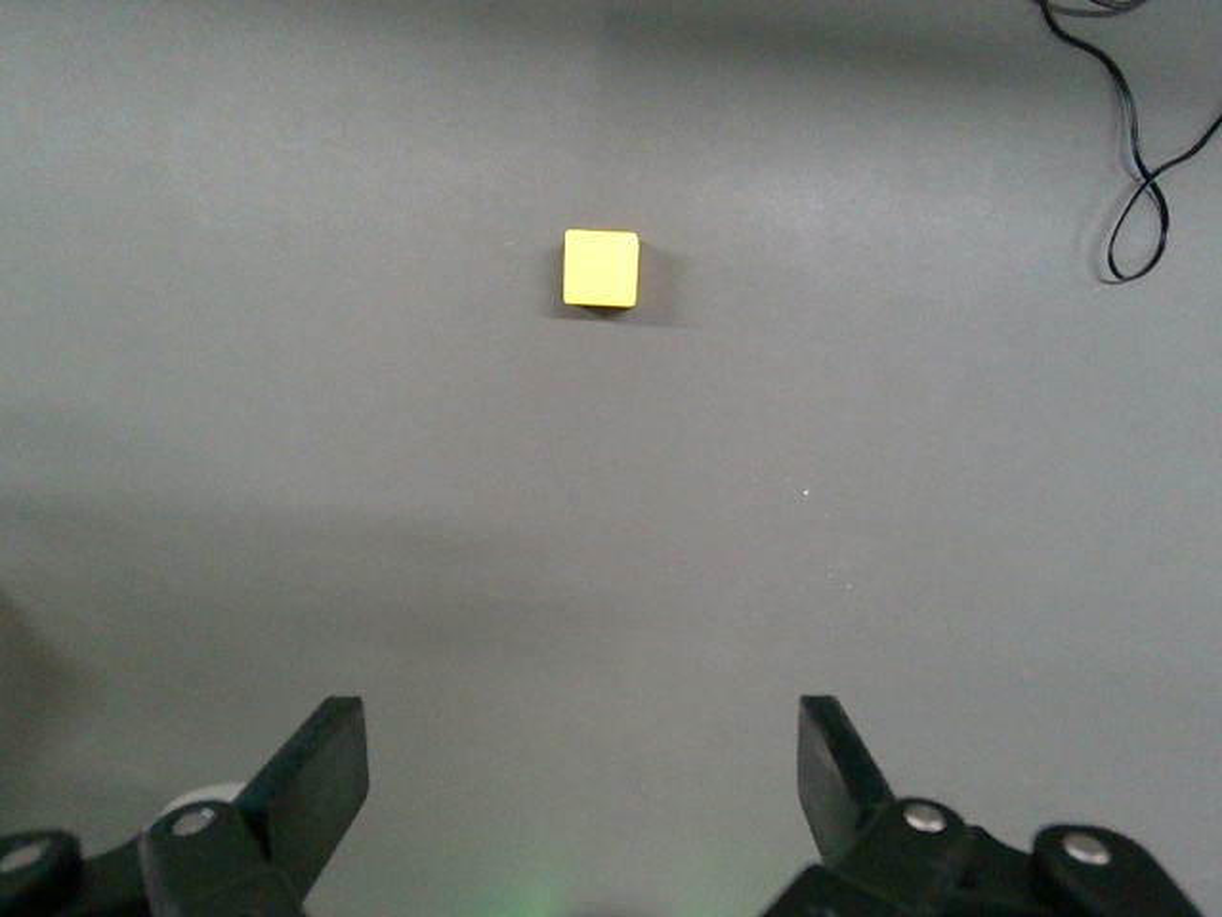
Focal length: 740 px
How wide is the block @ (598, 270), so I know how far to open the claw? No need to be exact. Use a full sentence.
For the block @ (598, 270), the width is 0.05 m.
